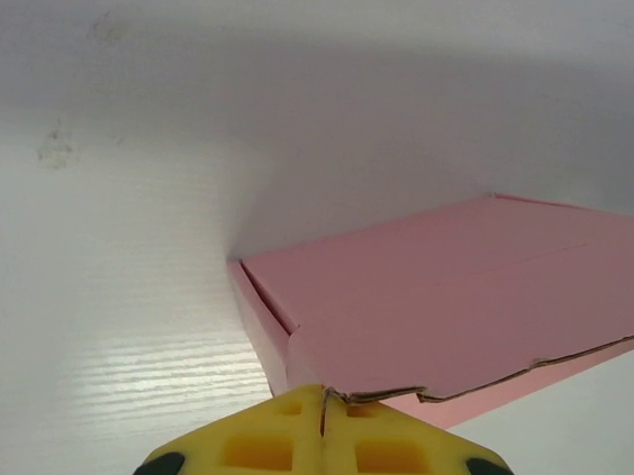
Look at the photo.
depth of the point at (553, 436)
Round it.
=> It's roughly 29 cm from the lens.
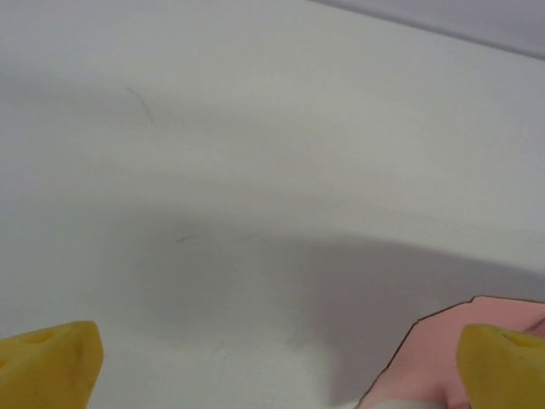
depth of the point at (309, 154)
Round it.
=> It's roughly 30 cm from the lens.
